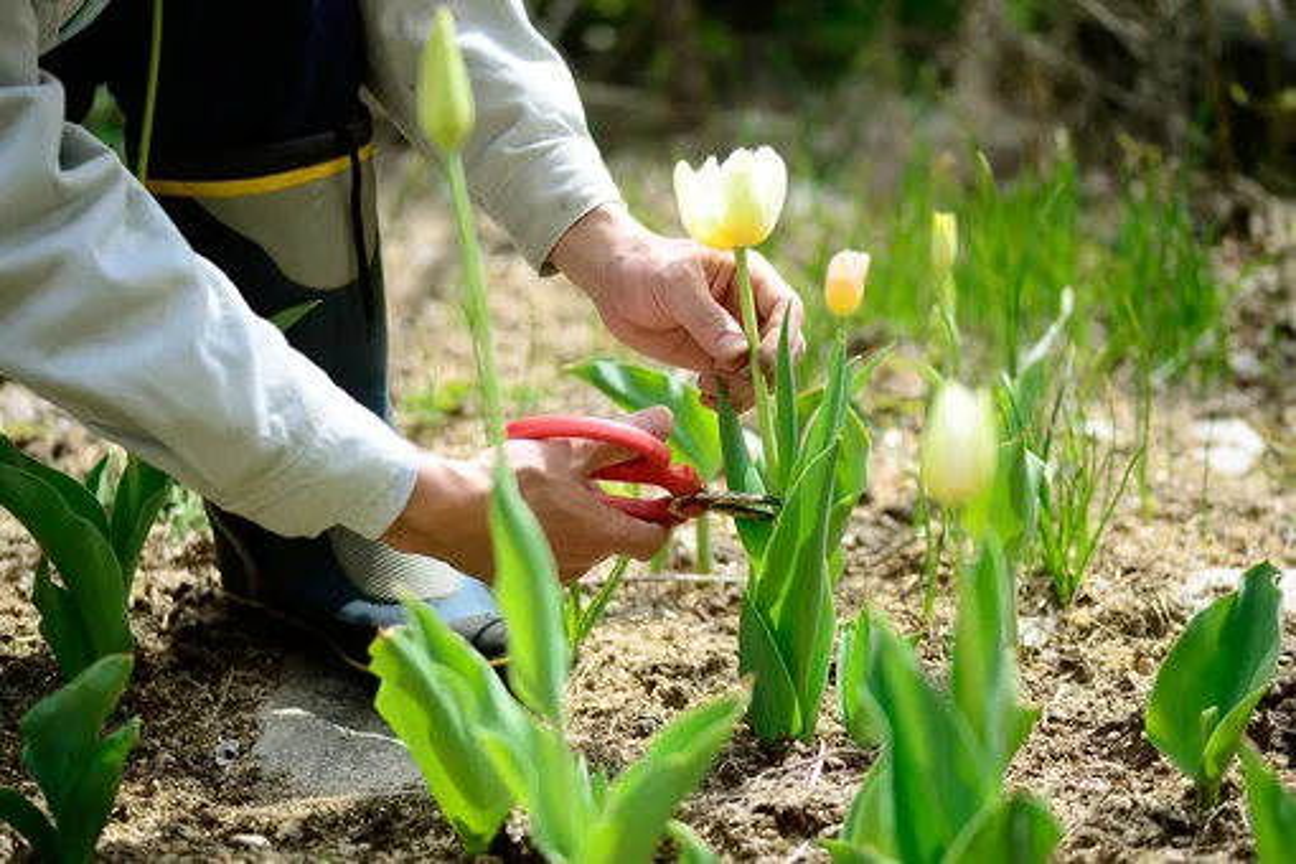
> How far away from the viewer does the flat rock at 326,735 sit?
Around 1822 mm.
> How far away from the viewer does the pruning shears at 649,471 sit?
Around 1659 mm.
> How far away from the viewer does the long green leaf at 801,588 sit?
Around 1644 mm.
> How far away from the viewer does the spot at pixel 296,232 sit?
Around 1856 mm.
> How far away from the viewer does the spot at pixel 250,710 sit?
Around 1853 mm.
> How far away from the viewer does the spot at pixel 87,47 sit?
Around 1822 mm.
